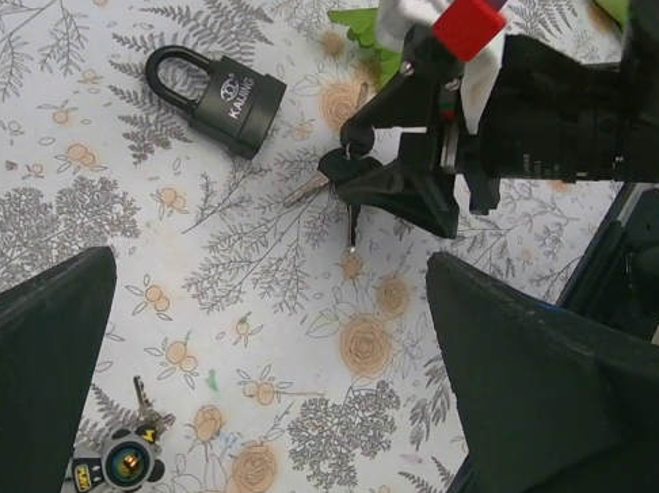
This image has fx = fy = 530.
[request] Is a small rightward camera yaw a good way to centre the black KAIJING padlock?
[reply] No
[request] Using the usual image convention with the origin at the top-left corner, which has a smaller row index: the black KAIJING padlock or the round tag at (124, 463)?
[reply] The black KAIJING padlock
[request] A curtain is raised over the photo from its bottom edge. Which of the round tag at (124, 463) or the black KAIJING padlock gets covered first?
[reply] The round tag
